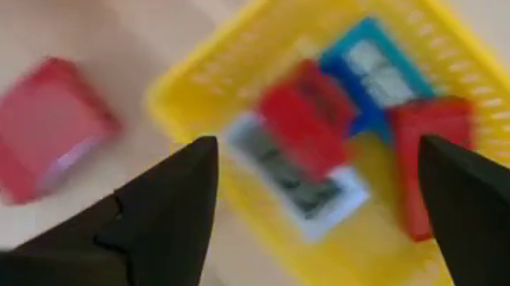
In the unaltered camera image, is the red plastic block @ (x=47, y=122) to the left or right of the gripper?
left
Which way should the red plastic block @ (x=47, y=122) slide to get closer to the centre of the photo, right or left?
right
